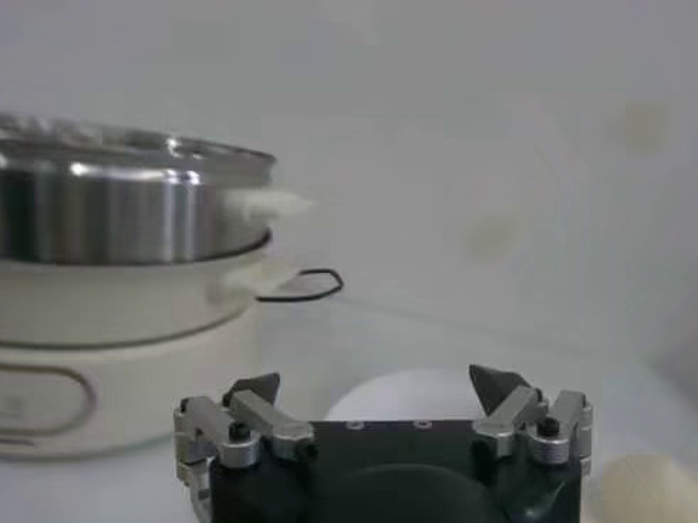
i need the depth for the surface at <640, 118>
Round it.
The camera is 60 cm from the surface at <640, 118>.
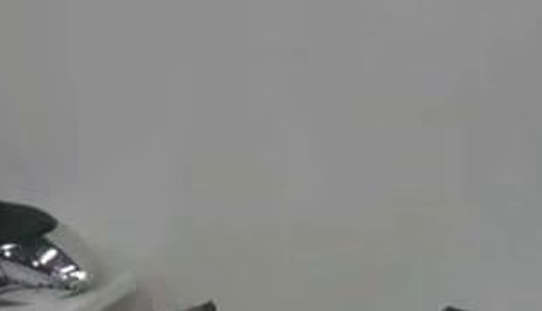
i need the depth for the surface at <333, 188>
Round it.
The camera is 66 cm from the surface at <333, 188>.
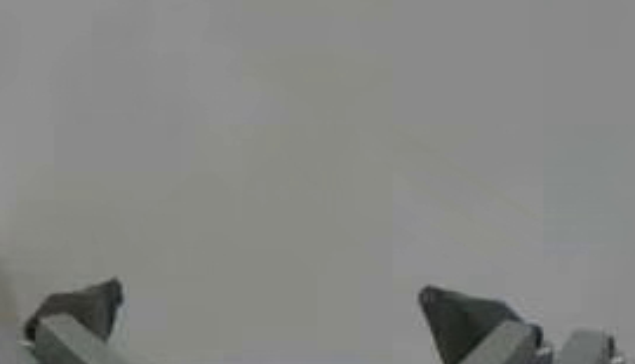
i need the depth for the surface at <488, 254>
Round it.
The camera is 67 cm from the surface at <488, 254>.
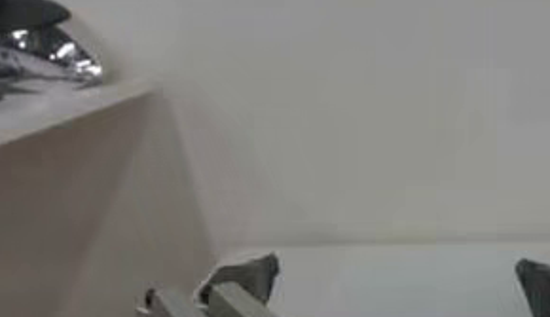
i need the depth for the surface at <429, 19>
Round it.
The camera is 66 cm from the surface at <429, 19>.
